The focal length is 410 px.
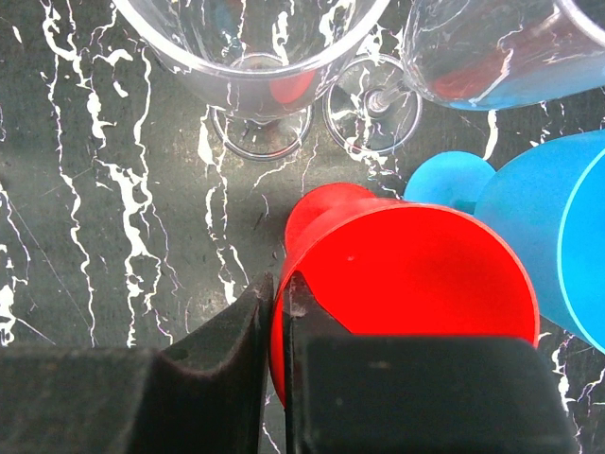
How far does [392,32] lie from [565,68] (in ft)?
0.683

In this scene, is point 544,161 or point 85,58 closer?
point 544,161

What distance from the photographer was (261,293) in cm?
11.9

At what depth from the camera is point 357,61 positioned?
272mm

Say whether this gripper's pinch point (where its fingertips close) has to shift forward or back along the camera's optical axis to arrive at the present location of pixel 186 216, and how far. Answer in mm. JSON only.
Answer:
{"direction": "forward", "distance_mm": 128}

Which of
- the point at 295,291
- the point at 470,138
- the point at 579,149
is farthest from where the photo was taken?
the point at 470,138

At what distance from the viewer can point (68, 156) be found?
0.265m

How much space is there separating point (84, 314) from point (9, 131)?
5.07 inches

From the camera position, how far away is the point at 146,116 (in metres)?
0.267

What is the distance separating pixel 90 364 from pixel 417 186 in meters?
0.276

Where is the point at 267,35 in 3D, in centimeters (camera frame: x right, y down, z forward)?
(-2.3, -12.5, 26.7)

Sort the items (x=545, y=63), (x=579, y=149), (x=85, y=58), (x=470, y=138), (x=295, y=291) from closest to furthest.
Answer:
(x=545, y=63) → (x=295, y=291) → (x=579, y=149) → (x=85, y=58) → (x=470, y=138)

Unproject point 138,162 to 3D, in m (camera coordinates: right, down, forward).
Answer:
(-0.109, -0.043, 0.270)

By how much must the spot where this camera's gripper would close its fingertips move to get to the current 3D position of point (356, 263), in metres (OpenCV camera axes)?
(0.034, -0.003, 0.035)

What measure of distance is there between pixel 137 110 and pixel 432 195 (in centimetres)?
20.8

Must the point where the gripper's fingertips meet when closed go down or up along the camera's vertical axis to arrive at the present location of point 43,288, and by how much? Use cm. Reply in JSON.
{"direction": "down", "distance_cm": 2.3}

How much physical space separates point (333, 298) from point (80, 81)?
8.42 inches

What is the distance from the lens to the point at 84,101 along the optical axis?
26.2cm

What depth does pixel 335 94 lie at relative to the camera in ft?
0.896

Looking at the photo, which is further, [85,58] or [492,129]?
[492,129]

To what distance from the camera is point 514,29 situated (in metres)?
0.090

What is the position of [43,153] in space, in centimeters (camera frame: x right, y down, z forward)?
(-16.9, -4.8, 26.3)

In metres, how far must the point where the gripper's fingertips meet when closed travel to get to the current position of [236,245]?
0.138

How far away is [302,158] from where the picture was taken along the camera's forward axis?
279 millimetres

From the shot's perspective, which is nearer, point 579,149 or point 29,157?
point 579,149

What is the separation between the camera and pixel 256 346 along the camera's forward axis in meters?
0.100
